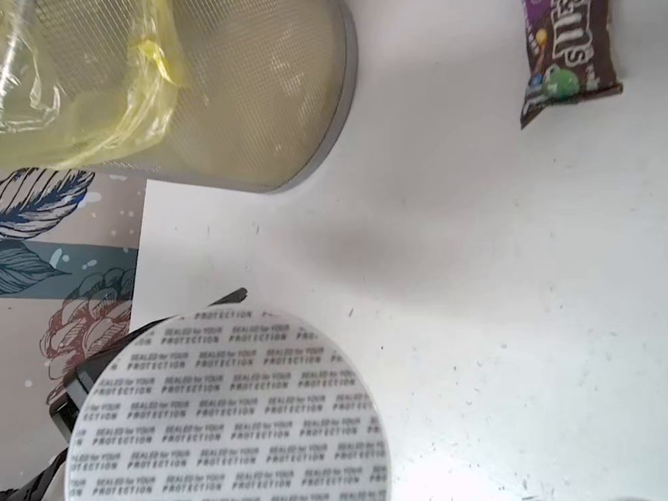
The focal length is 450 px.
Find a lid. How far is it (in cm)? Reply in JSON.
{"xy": [228, 475], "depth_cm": 11.6}
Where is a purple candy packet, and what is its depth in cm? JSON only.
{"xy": [567, 9], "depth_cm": 28.3}
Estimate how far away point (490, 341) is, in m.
0.33
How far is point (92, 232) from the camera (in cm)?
74.7
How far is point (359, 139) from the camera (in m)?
0.42
